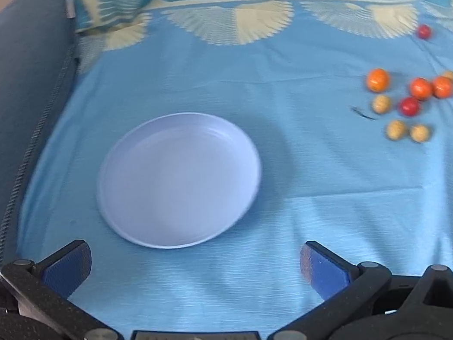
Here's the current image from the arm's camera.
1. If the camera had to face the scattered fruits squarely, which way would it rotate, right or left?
Right
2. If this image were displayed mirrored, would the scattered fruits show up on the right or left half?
Left
